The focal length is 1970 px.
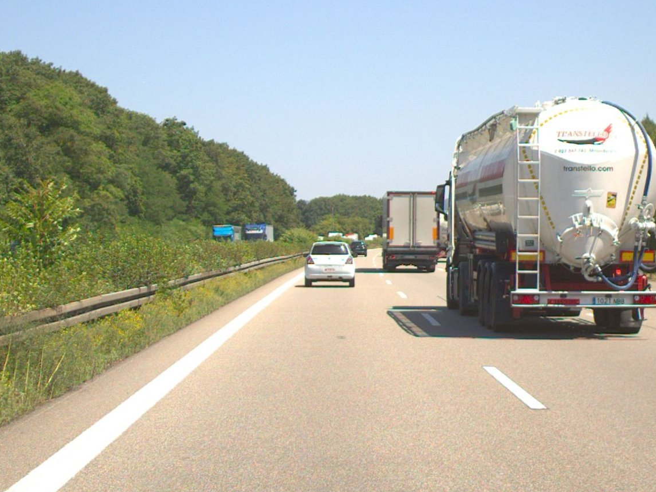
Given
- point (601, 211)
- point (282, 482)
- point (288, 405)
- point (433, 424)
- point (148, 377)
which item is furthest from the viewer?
point (601, 211)

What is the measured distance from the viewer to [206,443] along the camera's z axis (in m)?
14.6

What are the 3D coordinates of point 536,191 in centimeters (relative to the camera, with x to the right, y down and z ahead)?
(317, -83, 2997)

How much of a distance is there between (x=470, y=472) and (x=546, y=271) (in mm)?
16691

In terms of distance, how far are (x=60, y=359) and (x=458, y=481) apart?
9.37m

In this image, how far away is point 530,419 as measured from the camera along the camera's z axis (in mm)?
16578

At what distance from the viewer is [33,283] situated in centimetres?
2089

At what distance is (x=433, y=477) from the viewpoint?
12.6 m

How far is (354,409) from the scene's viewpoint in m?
17.6

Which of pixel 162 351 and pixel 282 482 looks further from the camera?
pixel 162 351

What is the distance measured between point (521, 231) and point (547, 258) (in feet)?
5.38

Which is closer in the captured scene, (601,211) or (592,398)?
(592,398)

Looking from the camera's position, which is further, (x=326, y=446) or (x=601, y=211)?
(x=601, y=211)

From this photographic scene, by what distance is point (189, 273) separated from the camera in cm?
4016

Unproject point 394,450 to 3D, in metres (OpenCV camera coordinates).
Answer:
(0.48, 1.47, 14.25)

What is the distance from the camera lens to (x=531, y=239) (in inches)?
1247

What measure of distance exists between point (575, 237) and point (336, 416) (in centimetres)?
1340

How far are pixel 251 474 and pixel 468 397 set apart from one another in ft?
21.0

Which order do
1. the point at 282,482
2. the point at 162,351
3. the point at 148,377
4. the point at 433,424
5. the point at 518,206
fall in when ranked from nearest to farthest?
1. the point at 282,482
2. the point at 433,424
3. the point at 148,377
4. the point at 162,351
5. the point at 518,206

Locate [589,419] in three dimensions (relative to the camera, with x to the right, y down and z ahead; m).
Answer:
(2.23, 1.47, 16.77)

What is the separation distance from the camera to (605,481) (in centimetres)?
1244

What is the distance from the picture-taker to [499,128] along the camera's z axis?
121 ft

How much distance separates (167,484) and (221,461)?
121 centimetres
